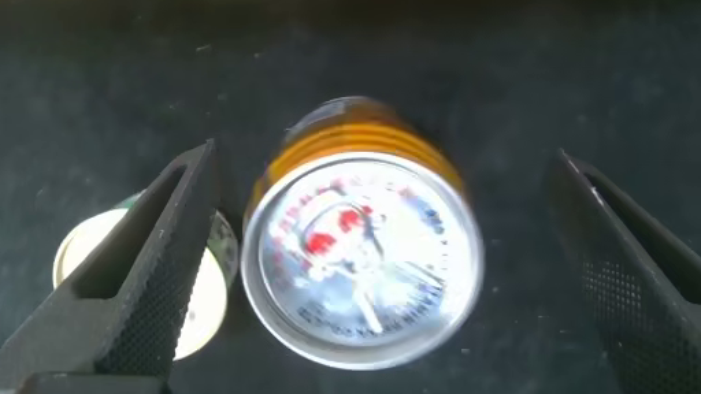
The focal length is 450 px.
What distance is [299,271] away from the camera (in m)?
0.114

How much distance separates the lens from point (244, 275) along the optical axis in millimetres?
113

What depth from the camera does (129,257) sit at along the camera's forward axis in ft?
0.300

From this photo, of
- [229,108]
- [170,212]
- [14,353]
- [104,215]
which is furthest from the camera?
[229,108]

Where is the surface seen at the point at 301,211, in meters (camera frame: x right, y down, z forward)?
(-0.012, 0.003, 0.108)

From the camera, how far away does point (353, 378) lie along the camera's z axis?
226mm

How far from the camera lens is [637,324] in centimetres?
8.7

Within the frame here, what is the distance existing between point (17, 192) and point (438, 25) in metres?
0.195

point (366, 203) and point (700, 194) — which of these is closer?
point (366, 203)

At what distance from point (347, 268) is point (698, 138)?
0.170 meters

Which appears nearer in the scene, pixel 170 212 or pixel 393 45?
pixel 170 212

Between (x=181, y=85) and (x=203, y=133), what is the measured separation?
2.1cm

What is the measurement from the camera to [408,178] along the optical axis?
103 mm

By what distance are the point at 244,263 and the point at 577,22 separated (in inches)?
6.10

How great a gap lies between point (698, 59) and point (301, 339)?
18.8 cm

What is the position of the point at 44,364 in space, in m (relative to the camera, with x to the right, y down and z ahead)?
(-0.047, 0.026, 0.068)

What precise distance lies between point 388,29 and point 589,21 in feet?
0.258

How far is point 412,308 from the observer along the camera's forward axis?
11.7 cm

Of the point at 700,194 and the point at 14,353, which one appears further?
the point at 700,194

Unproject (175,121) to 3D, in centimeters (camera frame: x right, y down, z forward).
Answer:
(-7.3, -3.2, 18.5)

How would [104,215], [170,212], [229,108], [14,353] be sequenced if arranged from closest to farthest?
[14,353], [170,212], [104,215], [229,108]

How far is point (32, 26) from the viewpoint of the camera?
173mm

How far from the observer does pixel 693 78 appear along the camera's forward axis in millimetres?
178
